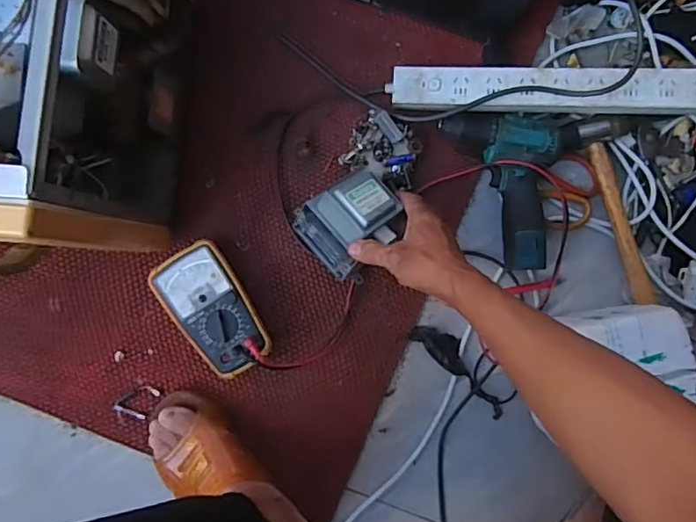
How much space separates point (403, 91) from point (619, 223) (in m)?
0.332

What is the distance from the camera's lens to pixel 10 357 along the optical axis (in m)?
0.738

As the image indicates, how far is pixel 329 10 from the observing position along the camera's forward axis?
0.733 m

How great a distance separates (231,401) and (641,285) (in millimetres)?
545

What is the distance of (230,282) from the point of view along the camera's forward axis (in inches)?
27.34

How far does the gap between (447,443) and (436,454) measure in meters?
0.021

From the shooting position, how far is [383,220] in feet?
2.059

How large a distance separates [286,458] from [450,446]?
0.696ft

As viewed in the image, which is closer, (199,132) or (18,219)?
(18,219)

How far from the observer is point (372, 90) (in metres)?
0.721

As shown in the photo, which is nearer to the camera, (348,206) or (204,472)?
(348,206)

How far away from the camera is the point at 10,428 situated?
74.2 centimetres

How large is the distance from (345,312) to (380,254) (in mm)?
160

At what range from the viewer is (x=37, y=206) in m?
0.451

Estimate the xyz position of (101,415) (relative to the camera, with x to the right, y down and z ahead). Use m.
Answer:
(-0.309, 0.193, 0.737)

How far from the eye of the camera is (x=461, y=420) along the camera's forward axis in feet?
2.366

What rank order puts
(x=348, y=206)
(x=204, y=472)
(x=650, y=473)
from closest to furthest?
(x=650, y=473) → (x=348, y=206) → (x=204, y=472)

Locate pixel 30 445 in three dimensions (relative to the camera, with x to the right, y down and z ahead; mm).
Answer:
(-395, 230, 740)

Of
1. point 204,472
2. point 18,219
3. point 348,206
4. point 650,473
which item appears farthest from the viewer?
point 204,472

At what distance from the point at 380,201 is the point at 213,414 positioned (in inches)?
13.29

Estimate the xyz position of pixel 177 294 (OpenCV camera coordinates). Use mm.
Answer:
(-206, 40, 694)

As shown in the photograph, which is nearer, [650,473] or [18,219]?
[650,473]

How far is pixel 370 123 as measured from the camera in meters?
0.691
